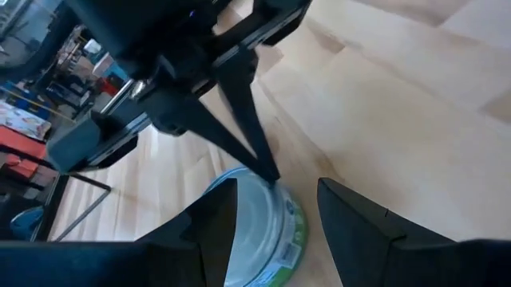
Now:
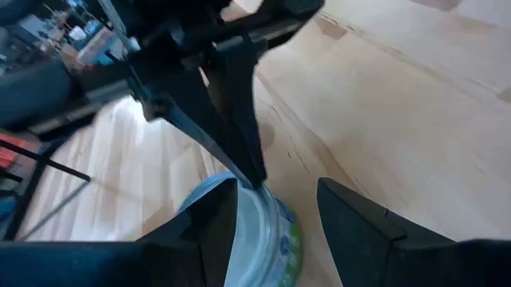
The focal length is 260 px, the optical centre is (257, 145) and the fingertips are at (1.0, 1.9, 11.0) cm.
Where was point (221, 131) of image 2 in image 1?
[229, 142]
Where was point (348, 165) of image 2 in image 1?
[345, 171]
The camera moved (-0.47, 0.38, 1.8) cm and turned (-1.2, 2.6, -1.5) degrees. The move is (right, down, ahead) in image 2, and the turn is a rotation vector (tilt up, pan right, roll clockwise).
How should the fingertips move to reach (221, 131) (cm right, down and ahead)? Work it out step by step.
Same point in image 1: (229, 142)
Lens distortion: small
With the camera's turn undone = (229, 142) rotated by (1.2, -2.6, 1.5) degrees = (217, 136)
Disparity in y = 136 - 131 = 5 px, too small to triangulate
Estimated depth ≈ 13.9 cm
Right of the camera = (x - centre x) · depth / focal length = (221 - 257) · 13.9 / 260 = -1.9 cm
Down from the camera = (y - centre y) · depth / focal length = (131 - 145) · 13.9 / 260 = -0.7 cm
From the fingertips = (right, down, depth) - fingertips = (-1.9, -0.7, 13.9) - (1.0, 1.9, 11.0) = (-2.9, -2.6, 2.9) cm
Is that point where the fingertips would close? no
